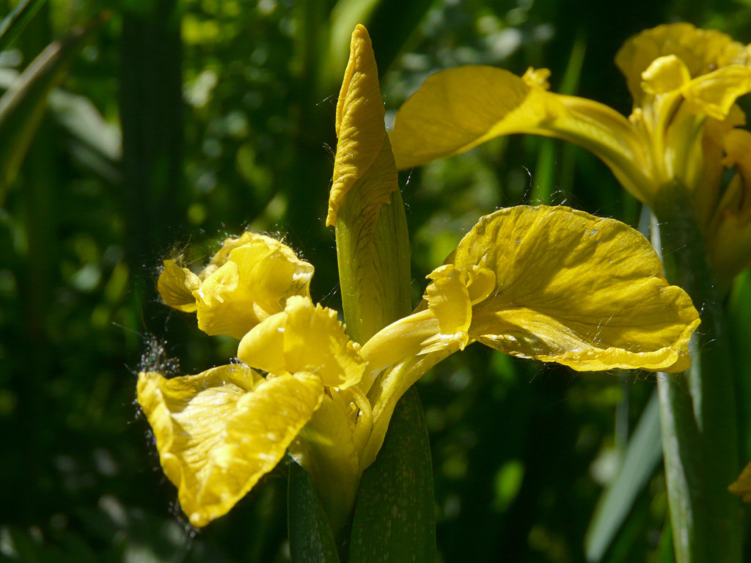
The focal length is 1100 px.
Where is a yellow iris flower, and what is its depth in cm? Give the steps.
Position in the image: (363, 386)
Edge pixels: (145, 409), (648, 244)
Size in the image = √((648 - 145)² + (409 - 244)²) = 529 px
Real size ≈ 8.4 cm
Depth = focal length × real size / size in the image = 1100 × 8.4 / 529 = 17.5 cm
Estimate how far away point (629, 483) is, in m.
0.276
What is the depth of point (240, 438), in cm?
15.7
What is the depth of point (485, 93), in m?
0.229
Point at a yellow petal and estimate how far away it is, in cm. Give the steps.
Position in the image: (507, 113)
Edge pixels: (402, 105), (643, 142)
Size in the image = √((643 - 402)² + (142 - 105)²) = 244 px
Real size ≈ 5.1 cm
Depth = focal length × real size / size in the image = 1100 × 5.1 / 244 = 23.0 cm
